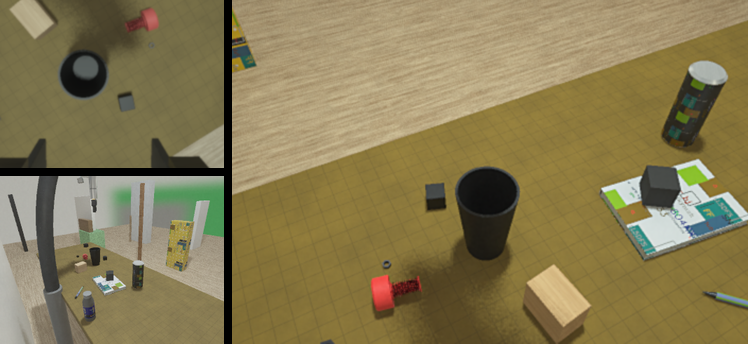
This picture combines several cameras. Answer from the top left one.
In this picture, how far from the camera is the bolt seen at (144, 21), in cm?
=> 46.9 cm.
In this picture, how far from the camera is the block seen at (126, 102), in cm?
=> 48.9 cm.
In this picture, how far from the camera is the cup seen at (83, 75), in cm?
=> 49.8 cm.
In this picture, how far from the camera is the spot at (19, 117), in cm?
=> 50.6 cm.
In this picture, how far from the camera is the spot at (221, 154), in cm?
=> 131.9 cm.
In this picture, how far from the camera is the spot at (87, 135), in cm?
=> 52.0 cm.
